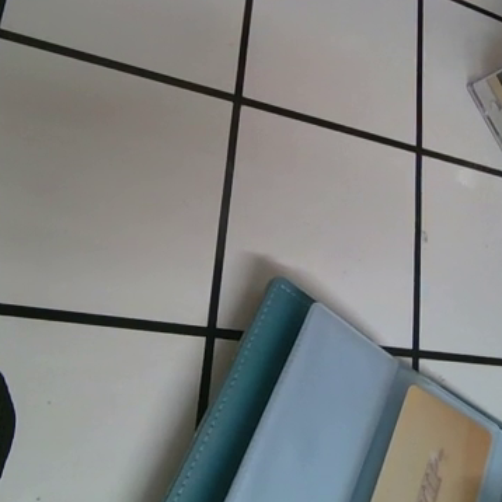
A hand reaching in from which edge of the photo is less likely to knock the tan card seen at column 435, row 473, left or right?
left

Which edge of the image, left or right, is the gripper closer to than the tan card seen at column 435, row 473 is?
left

